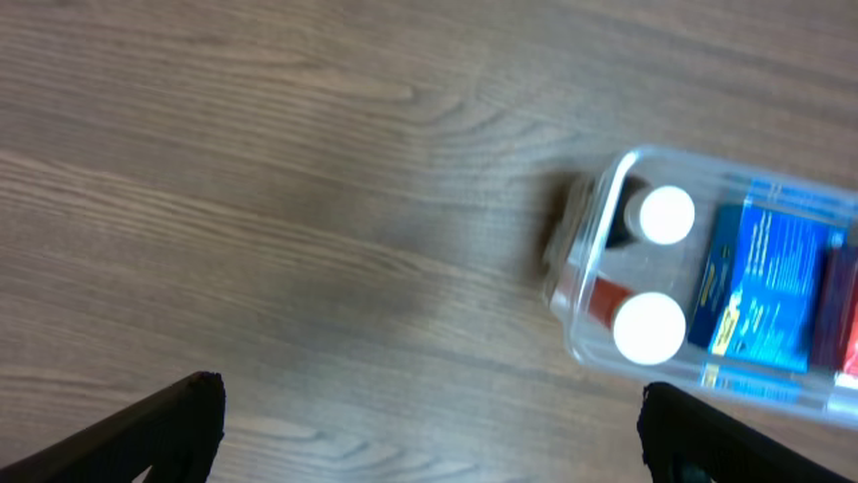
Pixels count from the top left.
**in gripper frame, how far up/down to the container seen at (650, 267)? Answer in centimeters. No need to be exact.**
down by 10

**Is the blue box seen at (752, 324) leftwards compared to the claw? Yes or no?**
No.

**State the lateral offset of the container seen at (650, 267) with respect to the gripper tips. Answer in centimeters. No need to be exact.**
right by 18

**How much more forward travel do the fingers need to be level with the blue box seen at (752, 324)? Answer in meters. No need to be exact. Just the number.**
0.19

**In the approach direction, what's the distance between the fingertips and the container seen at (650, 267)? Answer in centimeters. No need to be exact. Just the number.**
24

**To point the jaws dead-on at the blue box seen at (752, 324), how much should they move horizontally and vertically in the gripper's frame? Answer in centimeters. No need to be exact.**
right by 24; down by 12

